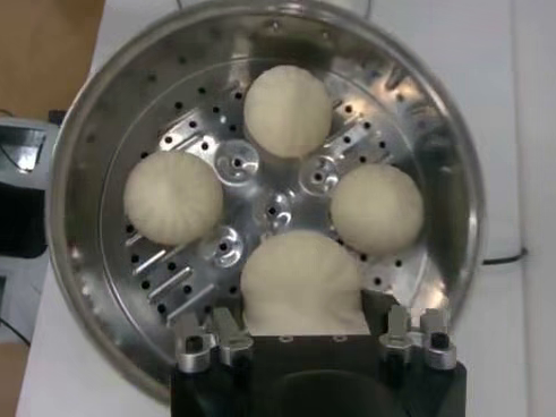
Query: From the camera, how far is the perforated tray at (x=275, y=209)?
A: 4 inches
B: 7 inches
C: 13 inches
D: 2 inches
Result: C
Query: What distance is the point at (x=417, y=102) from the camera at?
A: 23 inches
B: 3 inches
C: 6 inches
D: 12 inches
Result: D
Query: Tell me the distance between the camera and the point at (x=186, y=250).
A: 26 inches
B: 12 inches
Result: B
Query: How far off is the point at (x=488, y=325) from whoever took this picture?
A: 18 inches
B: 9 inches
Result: A
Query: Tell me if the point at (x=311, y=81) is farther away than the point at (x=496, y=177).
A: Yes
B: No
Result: B
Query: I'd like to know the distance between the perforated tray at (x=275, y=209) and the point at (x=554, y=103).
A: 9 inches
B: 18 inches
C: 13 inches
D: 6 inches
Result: B
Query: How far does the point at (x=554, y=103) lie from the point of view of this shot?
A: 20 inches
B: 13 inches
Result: A
